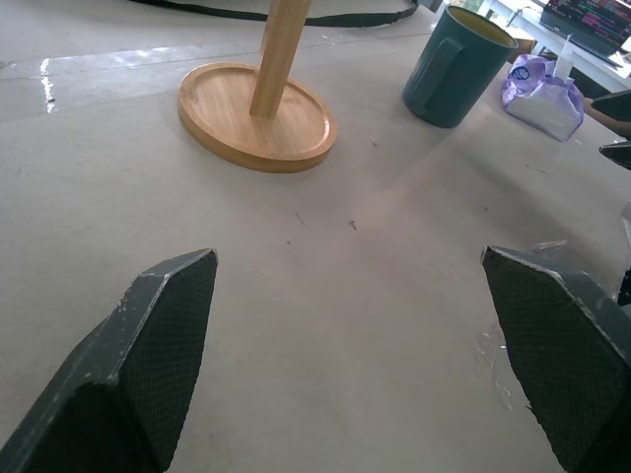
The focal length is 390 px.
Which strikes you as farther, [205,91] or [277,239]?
[205,91]

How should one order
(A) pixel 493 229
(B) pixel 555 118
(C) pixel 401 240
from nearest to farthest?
(C) pixel 401 240 → (A) pixel 493 229 → (B) pixel 555 118

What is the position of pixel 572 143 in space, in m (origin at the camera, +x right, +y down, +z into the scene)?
(0.328, -0.123, 0.497)

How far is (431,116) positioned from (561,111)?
199mm

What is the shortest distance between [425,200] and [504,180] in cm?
11.5

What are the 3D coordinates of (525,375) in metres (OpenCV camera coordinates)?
(0.043, 0.029, 0.080)

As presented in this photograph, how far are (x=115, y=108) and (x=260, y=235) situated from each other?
13.0 cm

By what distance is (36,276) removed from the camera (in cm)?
16.0

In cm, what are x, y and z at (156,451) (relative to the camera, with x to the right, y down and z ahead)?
(-2.7, 3.6, 6.5)

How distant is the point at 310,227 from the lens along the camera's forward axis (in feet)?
0.783

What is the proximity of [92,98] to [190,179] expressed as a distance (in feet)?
0.298

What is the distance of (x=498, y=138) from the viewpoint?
0.429 metres

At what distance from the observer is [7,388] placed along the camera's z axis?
0.436 feet

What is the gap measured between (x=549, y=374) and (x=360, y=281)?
15.1 centimetres

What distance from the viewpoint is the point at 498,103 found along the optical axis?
49.8 cm

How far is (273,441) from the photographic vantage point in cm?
14.8

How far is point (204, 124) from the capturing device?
0.254 metres

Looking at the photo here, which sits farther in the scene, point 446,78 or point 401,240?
point 446,78

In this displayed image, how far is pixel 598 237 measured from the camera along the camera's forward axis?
0.350 metres

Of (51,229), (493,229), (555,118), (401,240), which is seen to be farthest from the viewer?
(555,118)

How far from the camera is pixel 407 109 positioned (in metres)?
0.397

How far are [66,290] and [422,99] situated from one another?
1.097 ft

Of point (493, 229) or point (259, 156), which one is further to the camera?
point (493, 229)
